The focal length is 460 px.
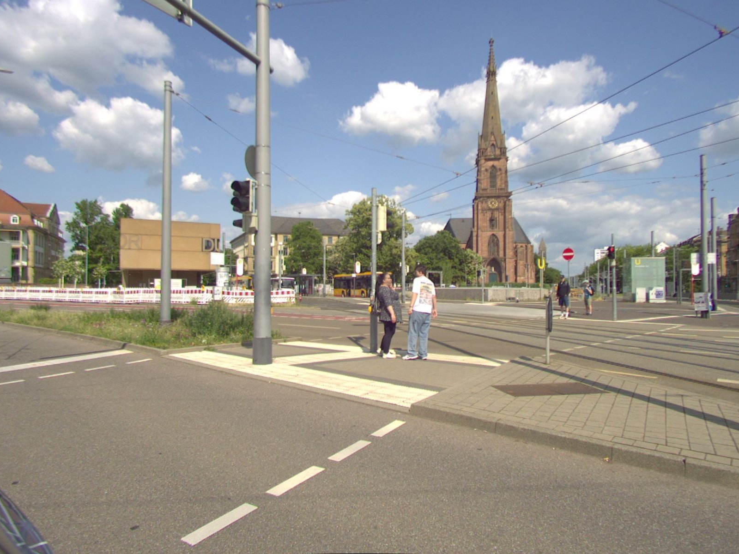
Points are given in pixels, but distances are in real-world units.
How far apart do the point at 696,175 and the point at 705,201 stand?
1302mm

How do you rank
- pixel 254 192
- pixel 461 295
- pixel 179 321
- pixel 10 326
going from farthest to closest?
pixel 461 295 → pixel 10 326 → pixel 179 321 → pixel 254 192

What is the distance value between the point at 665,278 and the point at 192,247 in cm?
4541

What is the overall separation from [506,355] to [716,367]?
356 centimetres

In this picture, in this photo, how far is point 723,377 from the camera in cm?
708

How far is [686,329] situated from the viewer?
15542 mm

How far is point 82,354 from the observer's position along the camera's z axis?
9377mm

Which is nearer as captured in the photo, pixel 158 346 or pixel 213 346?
pixel 158 346

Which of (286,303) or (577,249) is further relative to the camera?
(286,303)

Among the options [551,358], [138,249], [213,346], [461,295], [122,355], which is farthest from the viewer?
[461,295]

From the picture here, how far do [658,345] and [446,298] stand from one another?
42.3m

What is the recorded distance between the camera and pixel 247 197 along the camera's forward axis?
788 centimetres

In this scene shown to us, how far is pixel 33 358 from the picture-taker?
9126 mm

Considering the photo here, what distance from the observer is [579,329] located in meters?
15.6

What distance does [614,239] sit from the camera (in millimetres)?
19576

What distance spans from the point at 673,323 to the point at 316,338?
15079mm

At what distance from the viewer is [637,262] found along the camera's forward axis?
4372 cm

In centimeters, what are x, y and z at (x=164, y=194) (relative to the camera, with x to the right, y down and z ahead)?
(-592, -233, 1324)

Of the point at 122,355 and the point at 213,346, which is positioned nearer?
the point at 122,355

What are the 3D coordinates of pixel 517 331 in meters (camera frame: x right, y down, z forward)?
(4.75, 1.71, 14.91)

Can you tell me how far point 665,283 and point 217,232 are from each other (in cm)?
4356

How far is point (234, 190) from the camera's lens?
25.7 feet

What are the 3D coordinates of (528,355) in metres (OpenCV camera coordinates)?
(3.32, 1.59, 9.65)
